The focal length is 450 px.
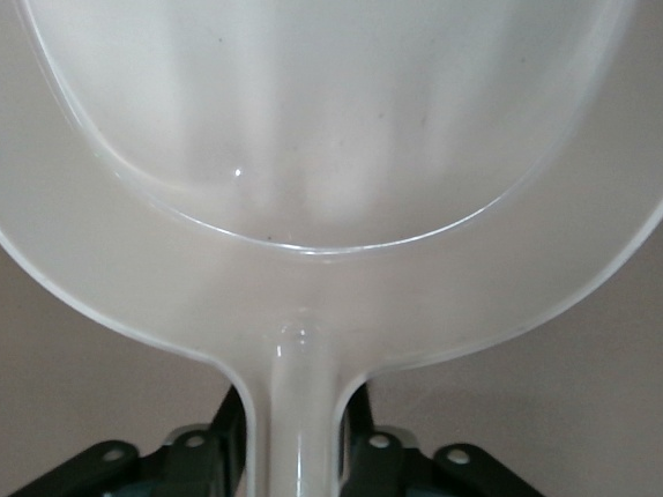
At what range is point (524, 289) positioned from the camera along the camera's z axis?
0.14 meters

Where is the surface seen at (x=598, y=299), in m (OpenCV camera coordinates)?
(0.112, 0.022, 0.188)

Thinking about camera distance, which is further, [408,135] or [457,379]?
[457,379]

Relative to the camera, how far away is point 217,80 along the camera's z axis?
160 mm

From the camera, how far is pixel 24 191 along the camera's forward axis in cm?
13.5

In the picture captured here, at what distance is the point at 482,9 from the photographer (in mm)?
148

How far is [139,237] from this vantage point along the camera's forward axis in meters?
0.16

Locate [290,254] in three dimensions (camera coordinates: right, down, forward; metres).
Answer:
(-0.016, 0.003, 0.178)

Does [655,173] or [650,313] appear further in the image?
[650,313]

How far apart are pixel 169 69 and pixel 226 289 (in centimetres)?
8.1

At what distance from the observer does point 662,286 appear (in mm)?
184

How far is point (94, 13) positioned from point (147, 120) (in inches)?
1.49

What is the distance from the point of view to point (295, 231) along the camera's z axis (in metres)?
0.18

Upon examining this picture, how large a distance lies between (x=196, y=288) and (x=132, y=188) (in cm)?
5.0

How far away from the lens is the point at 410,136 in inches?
6.48

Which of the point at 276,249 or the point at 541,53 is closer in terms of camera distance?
the point at 541,53

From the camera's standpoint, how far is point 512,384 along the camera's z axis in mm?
204

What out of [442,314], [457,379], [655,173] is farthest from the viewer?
[457,379]

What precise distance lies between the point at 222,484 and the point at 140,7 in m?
0.15

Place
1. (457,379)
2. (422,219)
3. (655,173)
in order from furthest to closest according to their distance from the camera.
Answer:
(457,379), (422,219), (655,173)

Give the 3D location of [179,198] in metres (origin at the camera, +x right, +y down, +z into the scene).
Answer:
(-0.060, -0.020, 0.175)

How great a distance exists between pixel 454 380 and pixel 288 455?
0.334 ft

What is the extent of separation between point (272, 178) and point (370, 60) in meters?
0.06
